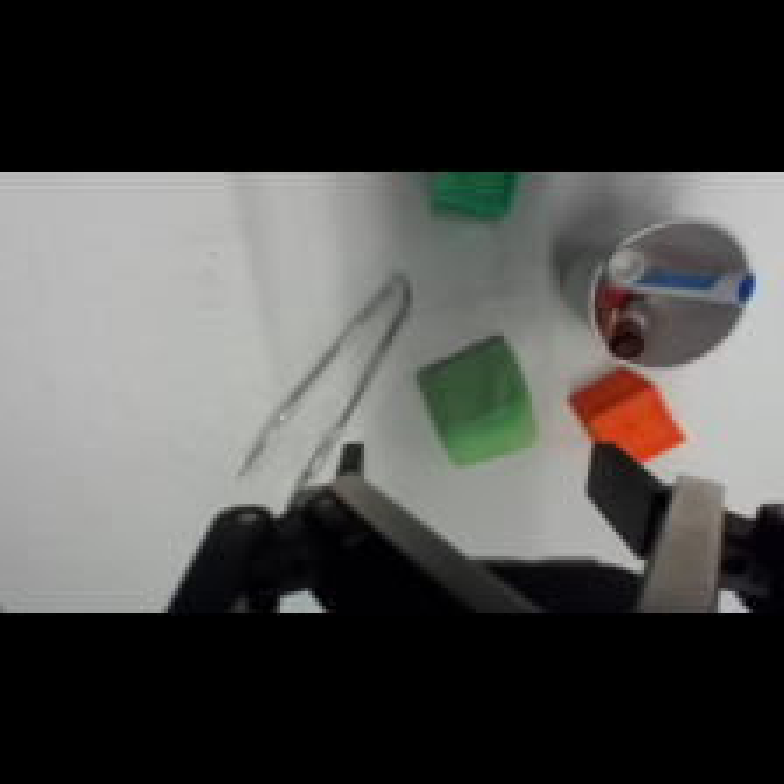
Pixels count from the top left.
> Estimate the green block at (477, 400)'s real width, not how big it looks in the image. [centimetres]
around 8.2 cm
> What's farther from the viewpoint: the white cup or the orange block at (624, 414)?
the orange block
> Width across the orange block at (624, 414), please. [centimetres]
around 5.9 cm
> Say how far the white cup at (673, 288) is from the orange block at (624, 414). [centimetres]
around 10.9 cm
